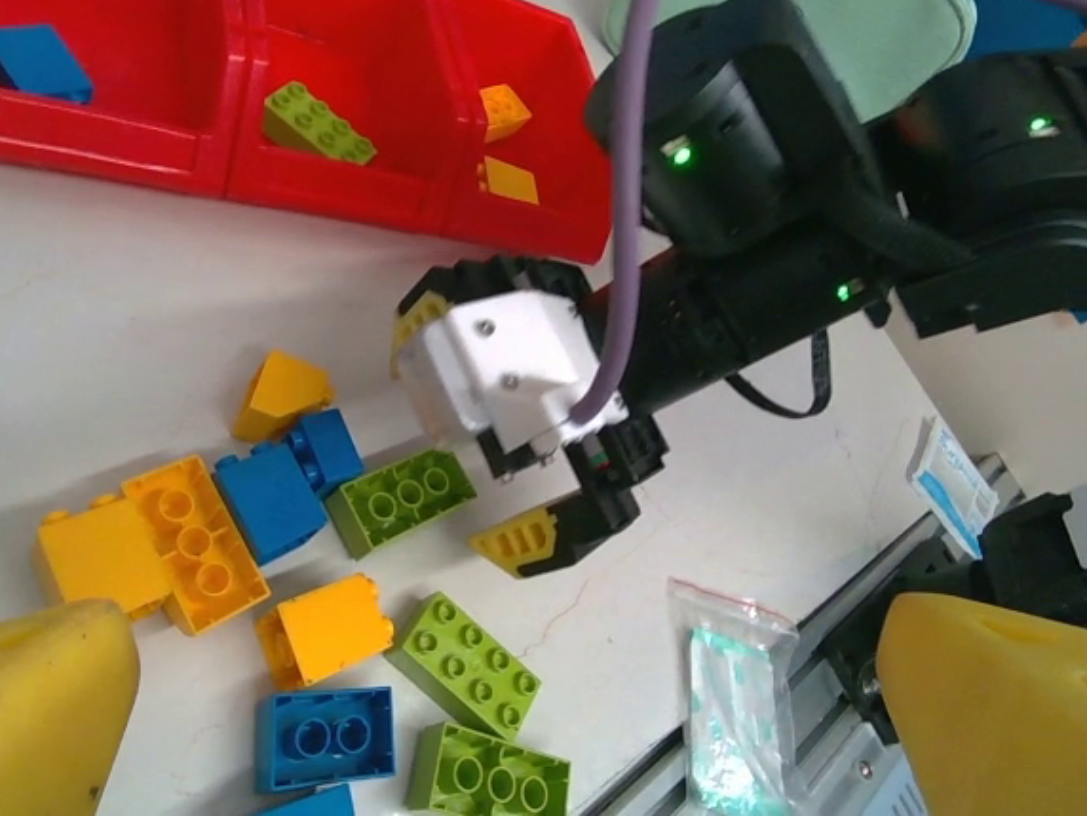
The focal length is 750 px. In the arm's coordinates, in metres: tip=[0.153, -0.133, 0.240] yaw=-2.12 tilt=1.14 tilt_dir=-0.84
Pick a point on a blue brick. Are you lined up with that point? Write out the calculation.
Blue brick: at (316, 738)
Going straight down, the gripper lands at: (154, 789)
Offset right in the picture ≈ 0.050 m
Offset up in the picture ≈ 0.018 m
Picture right, in the arm's axes = (cos(yaw), sin(yaw)) = (cos(-2.12), sin(-2.12)) = (-0.522, -0.853)
Picture up, in the arm's axes = (-sin(yaw), cos(yaw)) = (0.853, -0.522)
Move = offset right × picture right + offset up × picture up = 0.050 × (-0.522, -0.853) + 0.018 × (0.853, -0.522) = (-0.011, -0.052) m
Target = tip + move = (0.153, -0.133) + (-0.011, -0.052) = (0.142, -0.185) m
Distance to move = √((-0.011)² + (-0.052)²) = 0.053 m
Lined up (within 0.02 m)? 0.053 ≥ 0.02, so no
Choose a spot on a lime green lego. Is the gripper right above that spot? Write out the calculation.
Lime green lego: at (474, 773)
Going straight down, the gripper lands at: (154, 789)
Offset right in the picture ≈ 0.116 m
Offset up in the picture ≈ 0.009 m
Picture right, in the arm's axes = (cos(yaw), sin(yaw)) = (cos(-2.12), sin(-2.12)) = (-0.522, -0.853)
Picture up, in the arm's axes = (-sin(yaw), cos(yaw)) = (0.853, -0.522)
Move = offset right × picture right + offset up × picture up = 0.116 × (-0.522, -0.853) + 0.009 × (0.853, -0.522) = (-0.053, -0.104) m
Target = tip + move = (0.153, -0.133) + (-0.053, -0.104) = (0.100, -0.237) m
Distance to move = √((-0.053)² + (-0.104)²) = 0.117 m
Lined up (within 0.02 m)? 0.117 ≥ 0.02, so no
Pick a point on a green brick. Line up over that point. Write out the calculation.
Green brick: at (443, 653)
Going straight down, the gripper lands at: (154, 789)
Offset right in the picture ≈ 0.101 m
Offset up in the picture ≈ 0.054 m
Picture right, in the arm's axes = (cos(yaw), sin(yaw)) = (cos(-2.12), sin(-2.12)) = (-0.522, -0.853)
Picture up, in the arm's axes = (-sin(yaw), cos(yaw)) = (0.853, -0.522)
Move = offset right × picture right + offset up × picture up = 0.101 × (-0.522, -0.853) + 0.054 × (0.853, -0.522) = (-0.007, -0.114) m
Target = tip + move = (0.153, -0.133) + (-0.007, -0.114) = (0.146, -0.247) m
Distance to move = √((-0.007)² + (-0.114)²) = 0.114 m
Lined up before the move (within 0.02 m)? 0.114 ≥ 0.02, so no
